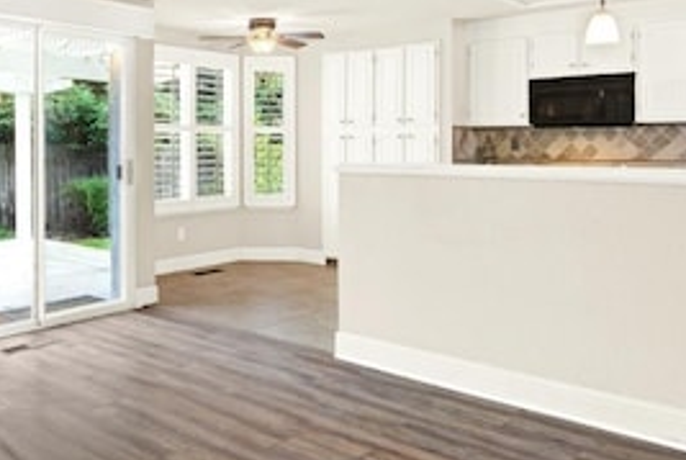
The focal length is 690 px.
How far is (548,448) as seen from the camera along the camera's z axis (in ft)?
11.6

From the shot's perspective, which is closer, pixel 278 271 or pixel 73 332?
pixel 73 332

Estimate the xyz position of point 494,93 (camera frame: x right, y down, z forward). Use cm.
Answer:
(139, -136, 711)

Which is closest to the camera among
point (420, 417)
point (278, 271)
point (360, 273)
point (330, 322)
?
point (420, 417)

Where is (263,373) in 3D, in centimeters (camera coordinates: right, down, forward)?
(-52, 85, 426)

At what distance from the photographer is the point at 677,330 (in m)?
3.67

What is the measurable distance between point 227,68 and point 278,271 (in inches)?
95.1

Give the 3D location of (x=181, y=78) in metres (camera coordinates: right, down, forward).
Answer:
(-1.81, -1.69, 7.34)

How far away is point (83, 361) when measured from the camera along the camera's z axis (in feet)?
14.0

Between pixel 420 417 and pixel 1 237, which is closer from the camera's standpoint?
pixel 420 417

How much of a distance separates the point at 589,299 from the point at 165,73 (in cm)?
498

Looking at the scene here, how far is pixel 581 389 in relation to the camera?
391 centimetres

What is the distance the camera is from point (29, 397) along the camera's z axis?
361 centimetres

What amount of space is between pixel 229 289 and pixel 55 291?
1.91 m

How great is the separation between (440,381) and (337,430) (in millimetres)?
983

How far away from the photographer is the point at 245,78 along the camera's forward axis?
8.01 metres

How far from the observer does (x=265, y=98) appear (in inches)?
322

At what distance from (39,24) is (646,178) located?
3.92m

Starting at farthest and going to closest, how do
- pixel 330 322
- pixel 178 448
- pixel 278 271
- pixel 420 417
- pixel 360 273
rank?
pixel 278 271
pixel 330 322
pixel 360 273
pixel 420 417
pixel 178 448

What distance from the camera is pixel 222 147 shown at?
7919mm

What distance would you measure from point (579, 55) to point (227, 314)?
3902 millimetres

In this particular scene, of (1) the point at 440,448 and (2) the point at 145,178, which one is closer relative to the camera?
(1) the point at 440,448

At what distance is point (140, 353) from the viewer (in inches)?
177
